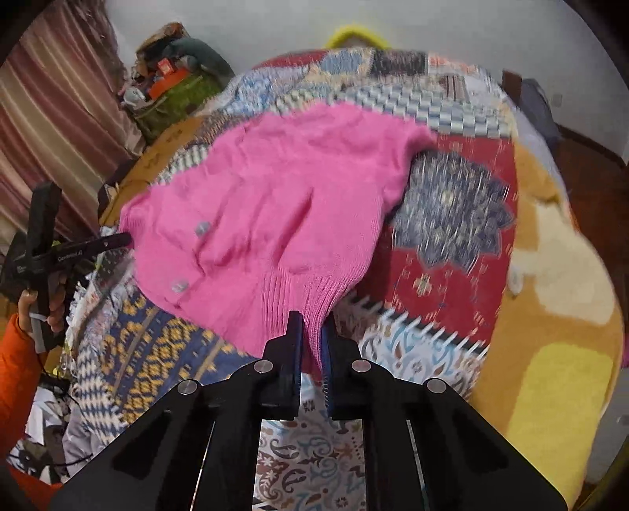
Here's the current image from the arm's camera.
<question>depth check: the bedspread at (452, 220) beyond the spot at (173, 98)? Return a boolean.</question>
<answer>false</answer>
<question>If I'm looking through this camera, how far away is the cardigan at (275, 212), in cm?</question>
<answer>Roughly 18.4 cm.</answer>
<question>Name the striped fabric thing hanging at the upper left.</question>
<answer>A curtain</answer>
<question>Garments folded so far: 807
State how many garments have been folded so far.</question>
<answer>So far, 807 garments have been folded.</answer>
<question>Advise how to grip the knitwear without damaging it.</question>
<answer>Gently, without snagging the knit</answer>
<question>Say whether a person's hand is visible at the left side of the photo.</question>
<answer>Yes, it is</answer>
